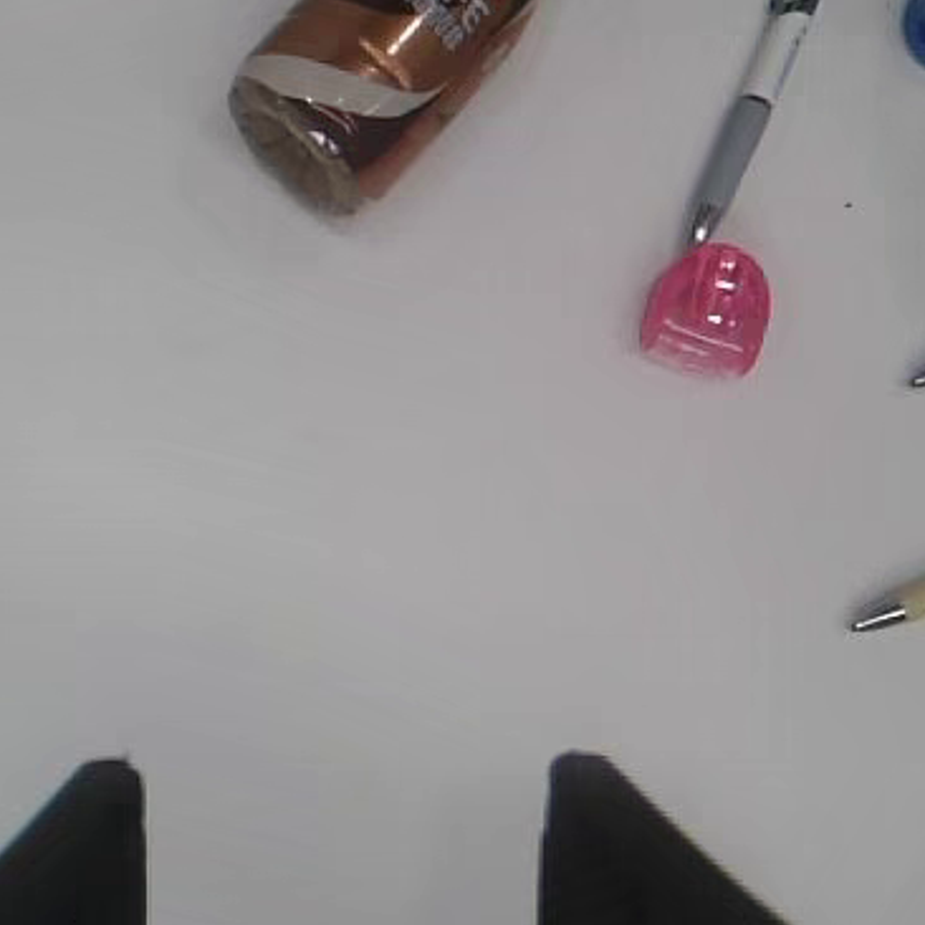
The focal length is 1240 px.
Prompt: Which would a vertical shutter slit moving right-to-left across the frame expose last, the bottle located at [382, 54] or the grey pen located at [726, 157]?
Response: the bottle

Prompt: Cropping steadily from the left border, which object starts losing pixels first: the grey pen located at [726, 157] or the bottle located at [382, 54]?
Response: the bottle

